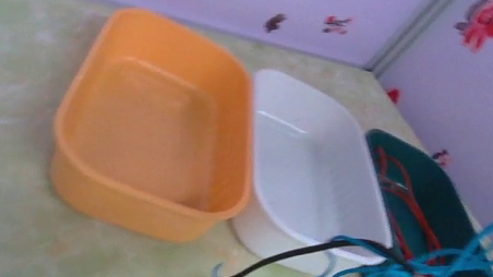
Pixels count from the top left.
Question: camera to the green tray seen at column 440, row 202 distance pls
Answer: Approx. 59.7 centimeters.

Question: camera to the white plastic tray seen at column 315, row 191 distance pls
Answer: Approx. 52.3 centimeters.

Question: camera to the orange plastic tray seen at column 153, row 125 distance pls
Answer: Approx. 44.3 centimeters.

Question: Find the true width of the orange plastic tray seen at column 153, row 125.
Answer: Approx. 16.4 centimeters.

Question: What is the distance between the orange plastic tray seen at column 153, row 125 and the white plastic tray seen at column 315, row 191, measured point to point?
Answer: Approx. 21.1 centimeters.

